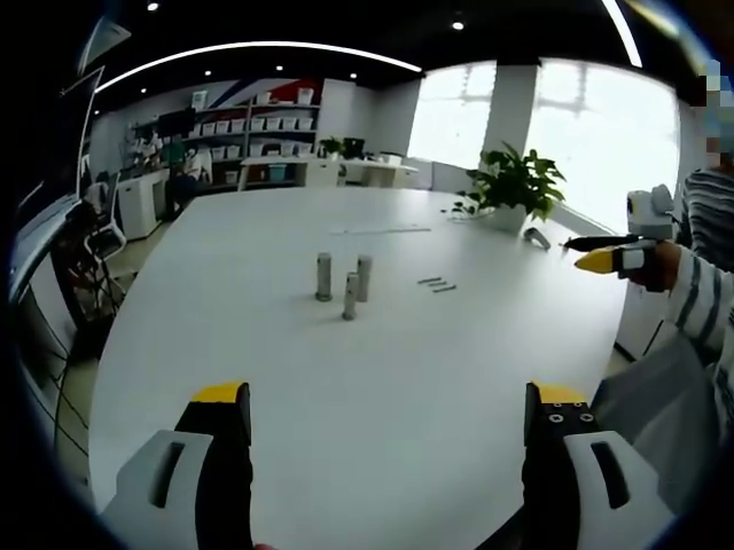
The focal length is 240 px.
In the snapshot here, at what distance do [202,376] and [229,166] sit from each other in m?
5.460

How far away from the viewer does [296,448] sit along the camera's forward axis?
153 mm

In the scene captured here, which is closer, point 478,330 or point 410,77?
point 478,330

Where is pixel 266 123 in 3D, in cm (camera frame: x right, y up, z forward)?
(-241.2, 324.2, 383.6)

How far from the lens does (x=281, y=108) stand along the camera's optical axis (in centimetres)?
387.8

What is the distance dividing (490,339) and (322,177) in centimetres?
291.9

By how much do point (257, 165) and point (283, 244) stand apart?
4970 mm

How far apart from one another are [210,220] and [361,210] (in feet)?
1.555

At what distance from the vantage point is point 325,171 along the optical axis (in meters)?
2.718

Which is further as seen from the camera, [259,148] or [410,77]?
[259,148]

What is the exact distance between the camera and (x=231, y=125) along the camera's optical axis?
3536 millimetres

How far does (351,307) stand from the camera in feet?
0.976

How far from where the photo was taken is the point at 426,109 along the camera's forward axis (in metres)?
3.500

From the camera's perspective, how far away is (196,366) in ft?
0.626

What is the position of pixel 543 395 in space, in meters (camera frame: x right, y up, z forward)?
(0.073, -0.053, 0.083)

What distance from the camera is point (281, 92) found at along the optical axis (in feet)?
12.415

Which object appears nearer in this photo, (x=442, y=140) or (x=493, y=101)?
(x=493, y=101)
